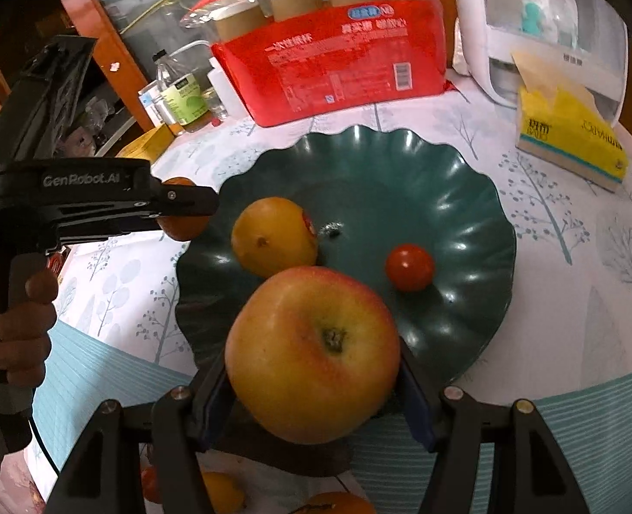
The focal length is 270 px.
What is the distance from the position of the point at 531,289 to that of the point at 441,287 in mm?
67

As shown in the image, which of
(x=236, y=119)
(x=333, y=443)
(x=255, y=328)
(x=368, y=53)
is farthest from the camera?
(x=236, y=119)

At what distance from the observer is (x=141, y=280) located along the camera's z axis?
240mm

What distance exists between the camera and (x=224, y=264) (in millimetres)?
199

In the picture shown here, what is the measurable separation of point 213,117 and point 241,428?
0.531 meters

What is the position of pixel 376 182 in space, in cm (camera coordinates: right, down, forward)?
(4.9, -6.1, 20.7)

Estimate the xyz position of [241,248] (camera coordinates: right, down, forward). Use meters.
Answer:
(-0.044, -0.005, 0.153)

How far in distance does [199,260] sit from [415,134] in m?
0.208

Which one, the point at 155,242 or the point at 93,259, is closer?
the point at 155,242

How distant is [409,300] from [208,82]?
0.527 m

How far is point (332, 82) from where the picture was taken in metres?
0.274

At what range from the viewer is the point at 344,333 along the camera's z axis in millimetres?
84

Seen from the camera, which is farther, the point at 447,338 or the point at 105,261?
the point at 105,261

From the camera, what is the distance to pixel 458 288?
136 mm

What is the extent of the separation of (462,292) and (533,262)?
0.068m

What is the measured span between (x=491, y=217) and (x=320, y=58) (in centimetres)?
25.2

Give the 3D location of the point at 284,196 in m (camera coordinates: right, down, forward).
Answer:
(-0.028, -0.054, 0.228)

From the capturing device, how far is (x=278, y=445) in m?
0.101

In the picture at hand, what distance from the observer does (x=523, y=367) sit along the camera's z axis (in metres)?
0.105

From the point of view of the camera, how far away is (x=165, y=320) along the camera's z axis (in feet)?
0.653

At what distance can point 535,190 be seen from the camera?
164 mm

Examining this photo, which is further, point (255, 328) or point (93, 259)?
point (93, 259)

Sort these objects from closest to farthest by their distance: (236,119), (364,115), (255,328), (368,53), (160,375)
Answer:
(255,328) < (160,375) < (368,53) < (364,115) < (236,119)
